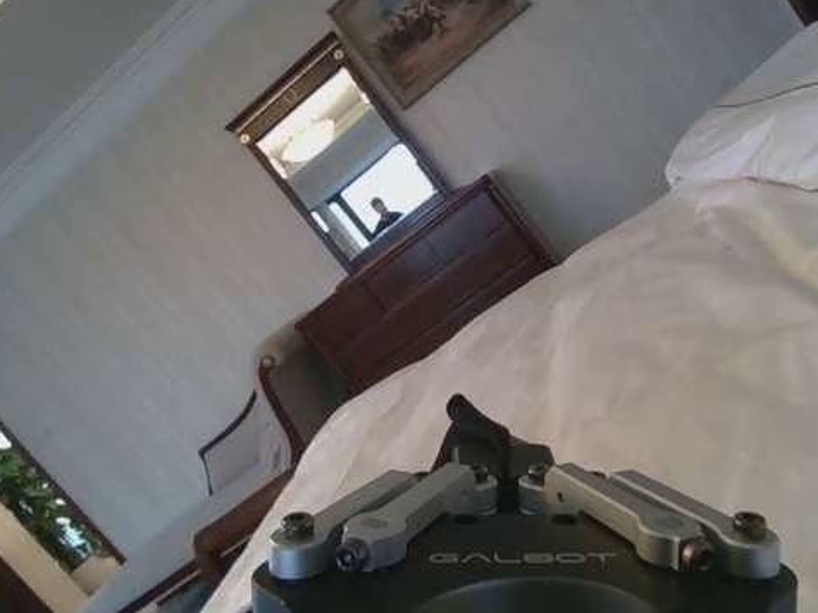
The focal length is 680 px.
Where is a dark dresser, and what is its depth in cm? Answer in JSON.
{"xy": [470, 252], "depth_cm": 304.6}
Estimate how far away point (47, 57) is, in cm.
292.9
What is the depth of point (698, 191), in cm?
119.2
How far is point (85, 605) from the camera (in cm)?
350.7
